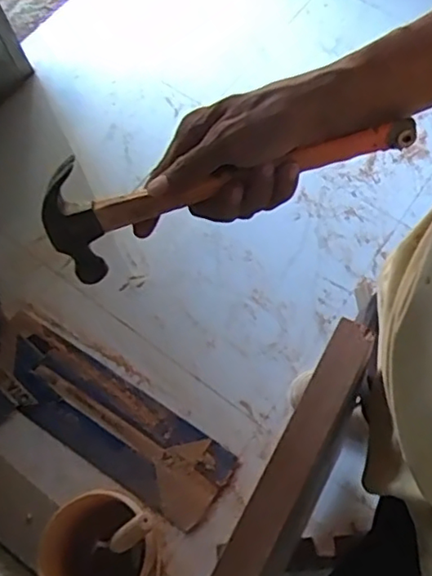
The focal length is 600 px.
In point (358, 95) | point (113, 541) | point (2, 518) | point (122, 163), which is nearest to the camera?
point (358, 95)

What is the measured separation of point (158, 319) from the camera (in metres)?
1.37

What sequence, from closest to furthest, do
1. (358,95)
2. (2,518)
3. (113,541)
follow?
(358,95) < (113,541) < (2,518)

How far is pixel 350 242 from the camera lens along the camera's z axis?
1416 mm

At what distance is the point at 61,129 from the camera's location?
1.65 m

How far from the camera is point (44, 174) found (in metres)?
1.58

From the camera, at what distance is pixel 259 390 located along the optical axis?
1.31m

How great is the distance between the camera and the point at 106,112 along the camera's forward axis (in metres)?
1.57

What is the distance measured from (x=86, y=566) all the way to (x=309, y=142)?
96.1 cm

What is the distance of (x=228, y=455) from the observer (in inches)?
49.94

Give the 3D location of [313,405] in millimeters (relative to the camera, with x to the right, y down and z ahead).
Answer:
(81, 96, 499)

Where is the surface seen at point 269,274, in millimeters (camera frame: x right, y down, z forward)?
(124, -33, 1388)

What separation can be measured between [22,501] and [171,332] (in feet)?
1.48

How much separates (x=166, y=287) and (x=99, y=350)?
20.4cm

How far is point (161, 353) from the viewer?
1.35m

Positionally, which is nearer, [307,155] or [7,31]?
[307,155]

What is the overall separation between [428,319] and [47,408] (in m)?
1.08

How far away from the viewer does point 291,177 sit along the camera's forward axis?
1.321ft

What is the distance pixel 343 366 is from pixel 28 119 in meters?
1.39

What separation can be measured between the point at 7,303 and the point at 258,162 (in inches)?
46.21

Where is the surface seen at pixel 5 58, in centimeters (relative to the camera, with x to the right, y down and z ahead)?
(-55.0, -60.0, 154.7)

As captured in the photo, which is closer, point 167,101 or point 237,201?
point 237,201
